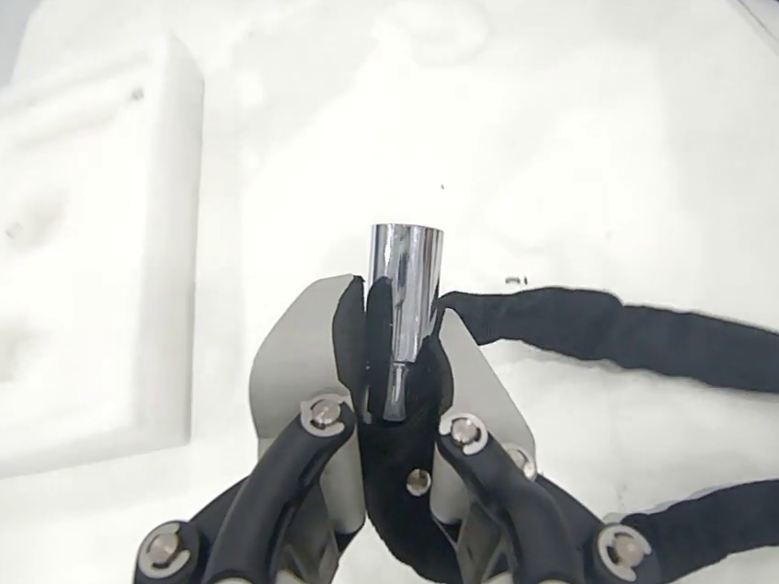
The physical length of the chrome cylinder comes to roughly 5.1 centimetres.
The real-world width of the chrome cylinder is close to 1.7 centimetres.
